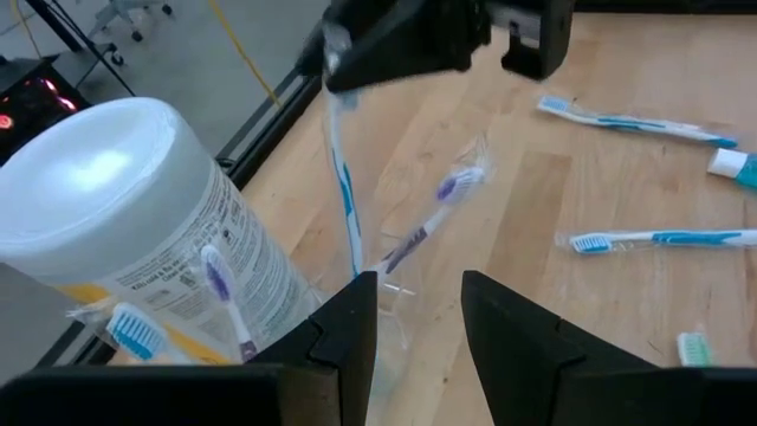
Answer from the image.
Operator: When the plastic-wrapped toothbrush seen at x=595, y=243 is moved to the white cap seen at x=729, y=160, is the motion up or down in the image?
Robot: Up.
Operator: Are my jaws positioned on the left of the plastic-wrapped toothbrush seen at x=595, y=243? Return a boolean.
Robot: True
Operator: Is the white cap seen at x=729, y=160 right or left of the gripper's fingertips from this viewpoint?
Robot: Right.
